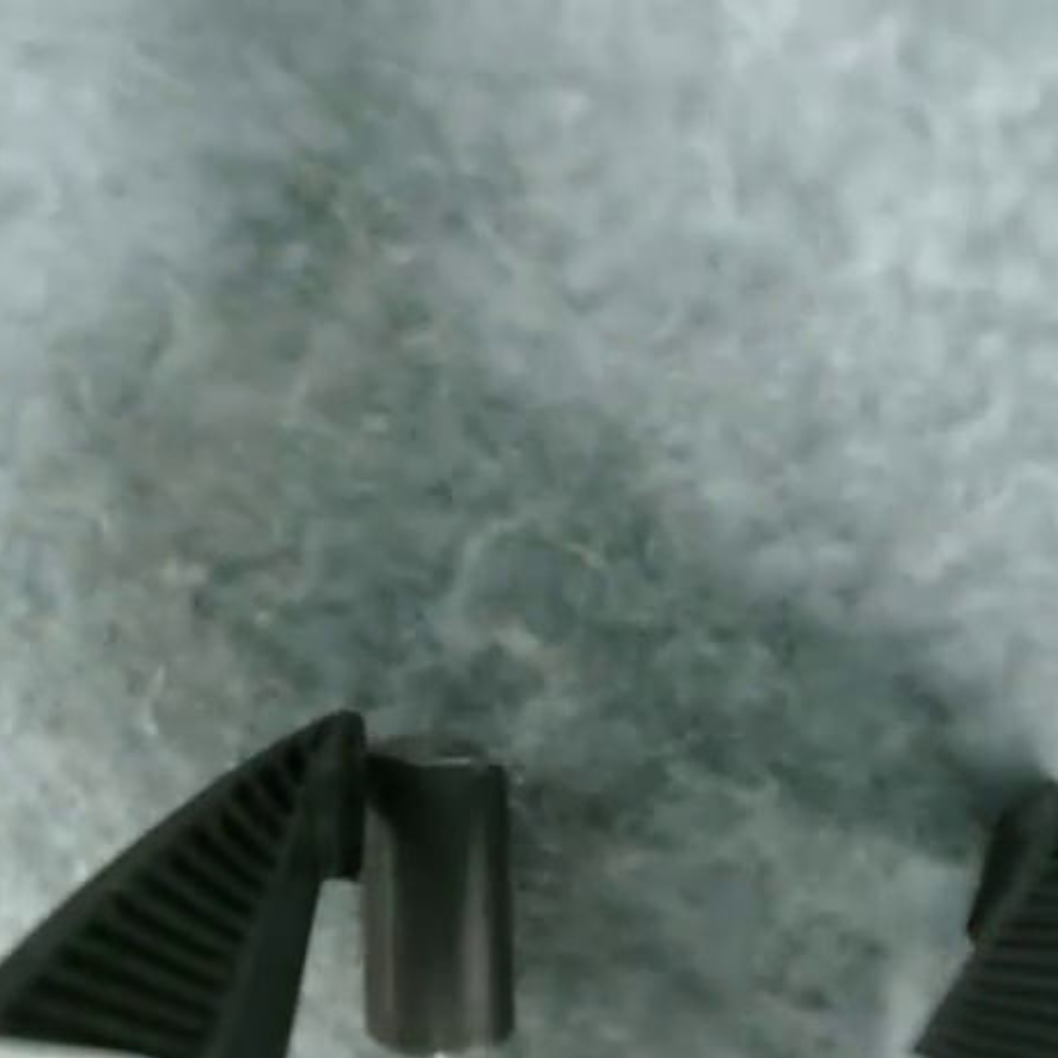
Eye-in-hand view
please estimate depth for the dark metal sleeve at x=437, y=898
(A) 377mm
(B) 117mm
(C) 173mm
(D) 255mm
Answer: B
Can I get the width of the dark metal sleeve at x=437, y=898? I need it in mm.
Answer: 17mm
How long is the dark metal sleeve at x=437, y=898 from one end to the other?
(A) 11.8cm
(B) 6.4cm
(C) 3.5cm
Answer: C
